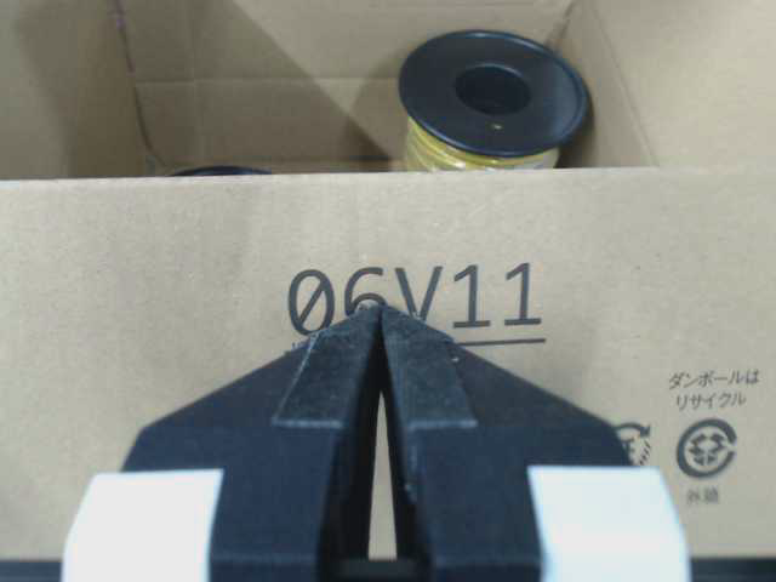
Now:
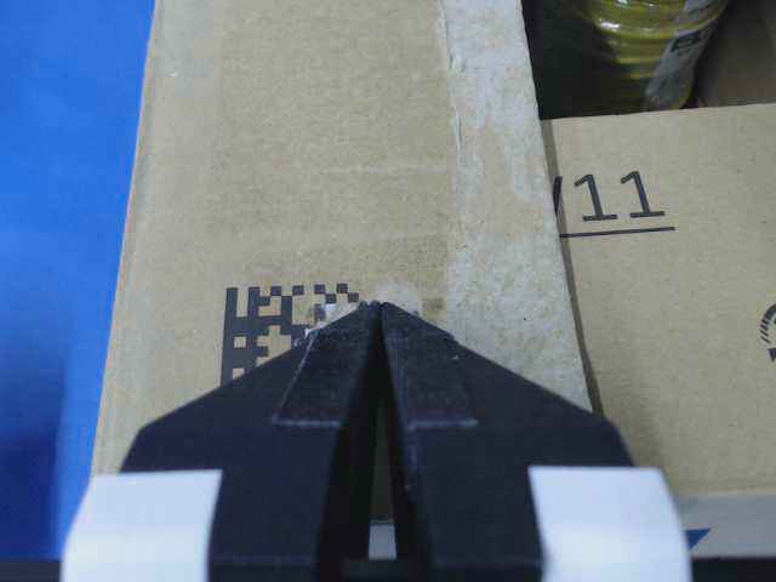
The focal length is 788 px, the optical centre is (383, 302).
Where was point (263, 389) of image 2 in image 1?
on the gripper
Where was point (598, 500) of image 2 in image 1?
on the gripper
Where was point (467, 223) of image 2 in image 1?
hidden
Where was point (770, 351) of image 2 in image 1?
hidden
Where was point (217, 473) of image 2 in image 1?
on the gripper
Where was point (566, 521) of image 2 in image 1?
on the gripper
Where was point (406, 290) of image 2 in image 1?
hidden
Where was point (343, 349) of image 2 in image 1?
on the gripper
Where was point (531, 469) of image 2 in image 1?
on the gripper
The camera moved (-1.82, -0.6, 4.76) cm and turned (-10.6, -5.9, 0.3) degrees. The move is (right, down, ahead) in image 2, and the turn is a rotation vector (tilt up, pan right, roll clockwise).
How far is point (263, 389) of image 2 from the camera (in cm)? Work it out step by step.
Same point in image 1: it moves with the camera, so can't triangulate
Estimated depth ≈ 11.2 cm
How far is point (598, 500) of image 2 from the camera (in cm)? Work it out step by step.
Same point in image 1: it moves with the camera, so can't triangulate
Estimated depth ≈ 8.0 cm
